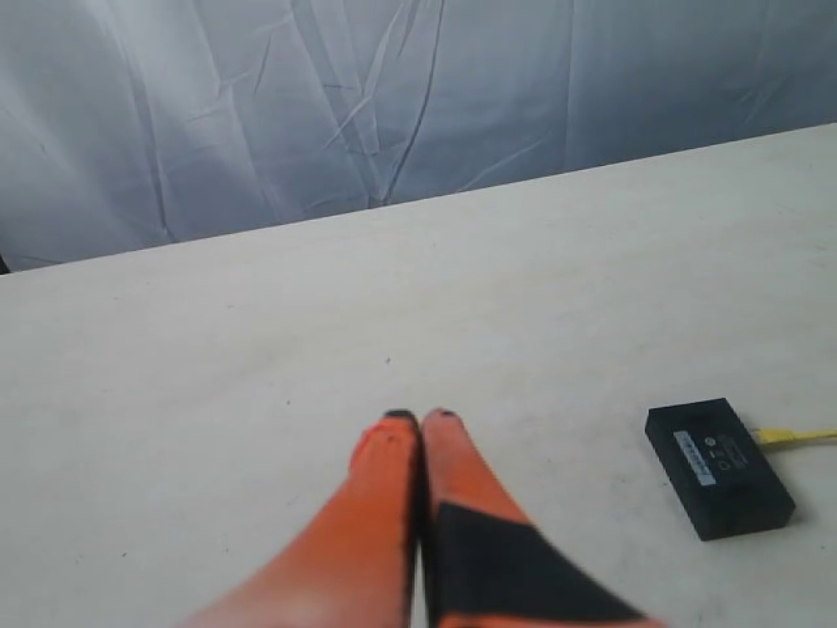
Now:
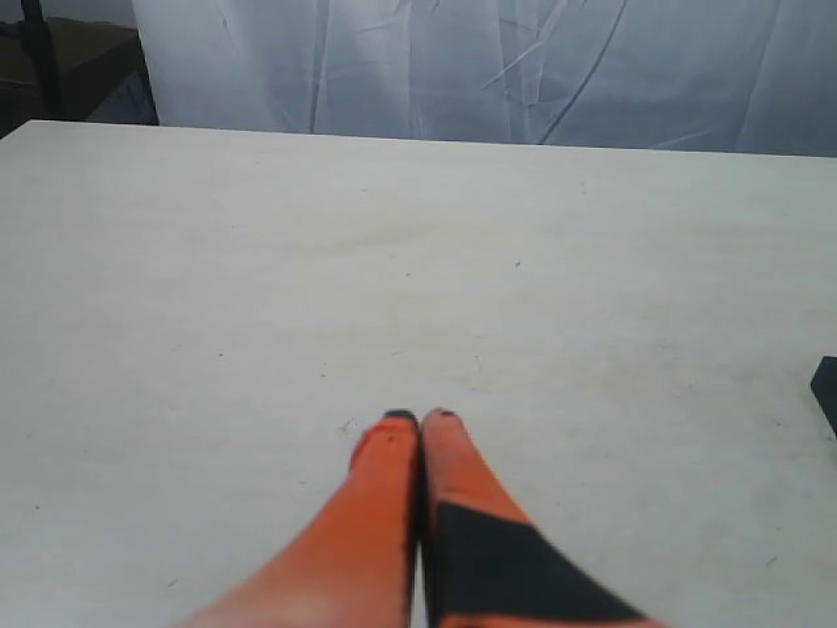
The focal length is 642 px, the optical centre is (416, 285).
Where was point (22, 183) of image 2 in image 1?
out of view
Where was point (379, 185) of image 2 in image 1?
[244, 295]
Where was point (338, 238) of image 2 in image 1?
[214, 375]
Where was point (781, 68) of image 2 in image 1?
[588, 76]
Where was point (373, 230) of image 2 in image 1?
[247, 356]
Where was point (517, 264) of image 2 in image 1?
[387, 361]
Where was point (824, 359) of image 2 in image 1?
[650, 411]
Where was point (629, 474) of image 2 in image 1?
hidden
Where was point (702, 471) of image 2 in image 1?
[569, 551]
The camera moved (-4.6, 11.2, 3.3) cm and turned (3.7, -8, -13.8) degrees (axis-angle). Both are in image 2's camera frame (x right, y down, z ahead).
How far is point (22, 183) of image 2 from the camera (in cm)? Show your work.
Same point in image 1: out of view, so can't triangulate
Depth by eye ~ 56.2 cm
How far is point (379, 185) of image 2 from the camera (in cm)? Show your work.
Same point in image 1: (244, 295)
Lens distortion: small
Corrected for the turn = (244, 295) rotated by (-3.7, 8, 13.8) degrees = (334, 306)
Disparity in y = 306 - 185 = 121 px
Pixels from centre = 306 - 285 = 21 px
Depth = (focal length * move down - pixels from centre * move ahead) / disparity = (642 * 11.2 - 21 * 3.3) / 121 = (7190.4 - 69.3) / 121 = 7121.1 / 121 = 58.9 cm
